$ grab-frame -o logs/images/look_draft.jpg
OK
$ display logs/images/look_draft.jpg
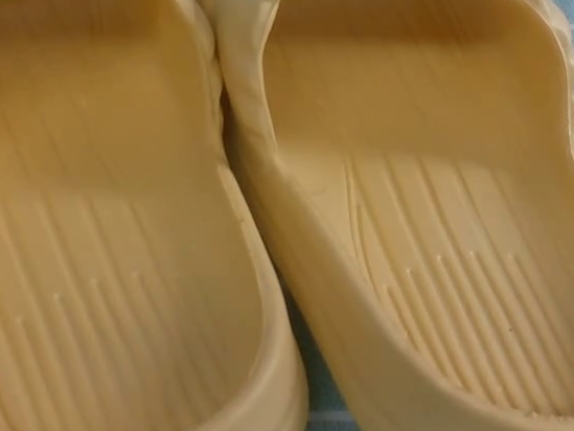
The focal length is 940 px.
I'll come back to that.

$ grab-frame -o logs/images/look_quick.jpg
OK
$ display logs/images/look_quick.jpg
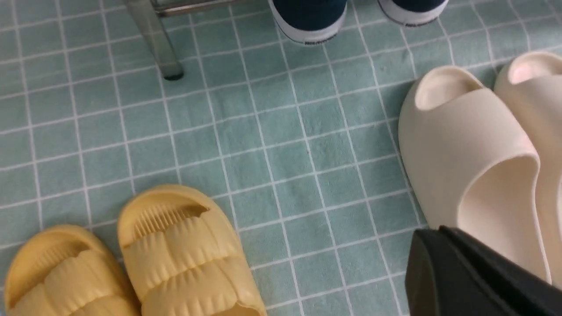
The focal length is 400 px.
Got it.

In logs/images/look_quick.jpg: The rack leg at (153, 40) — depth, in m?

Around 0.364 meters

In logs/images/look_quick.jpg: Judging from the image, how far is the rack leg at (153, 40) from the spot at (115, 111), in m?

Around 0.115 meters

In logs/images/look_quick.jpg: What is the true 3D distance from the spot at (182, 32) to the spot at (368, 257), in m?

Around 0.329 meters

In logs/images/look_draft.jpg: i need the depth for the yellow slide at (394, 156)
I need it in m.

Around 0.268 meters

